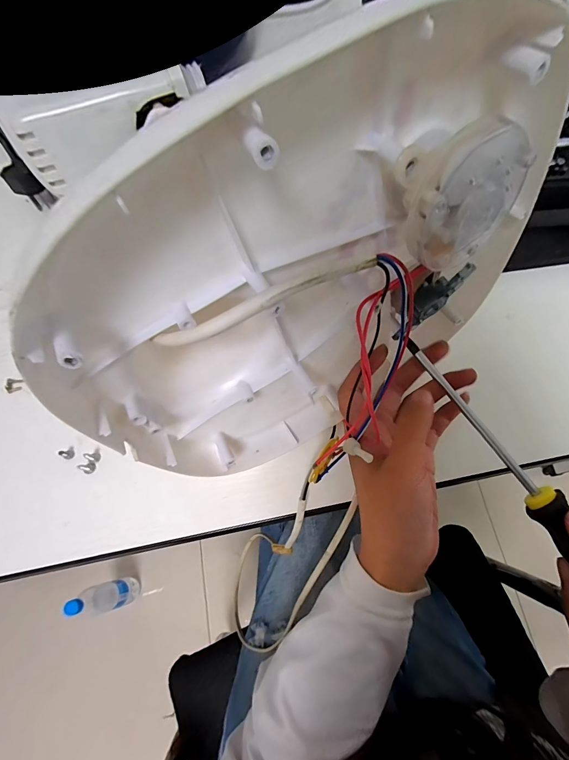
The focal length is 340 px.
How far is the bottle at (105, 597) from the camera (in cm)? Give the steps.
Edges: (61, 612), (140, 586)
Real span ≈ 19.1 cm
Apparent span = sqrt((140 - 61)^2 + (612 - 586)^2) = 83 px
Distance from the camera = focal length * real span / apparent span = 340 * 19.1 / 83 = 78.2 cm
